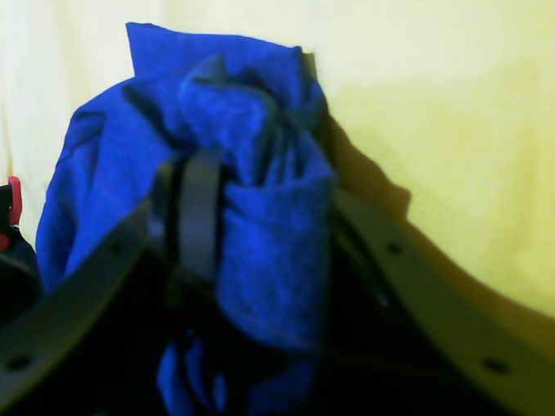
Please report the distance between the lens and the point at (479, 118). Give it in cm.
9.5 centimeters, roughly.
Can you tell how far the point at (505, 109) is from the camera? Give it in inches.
Roughly 3.6 inches.
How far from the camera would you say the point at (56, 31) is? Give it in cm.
Its depth is about 29.5 centimeters.
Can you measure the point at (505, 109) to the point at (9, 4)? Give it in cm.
~43.3 centimeters
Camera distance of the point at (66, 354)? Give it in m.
The depth is 0.060 meters.
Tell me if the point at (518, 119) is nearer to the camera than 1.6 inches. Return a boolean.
false
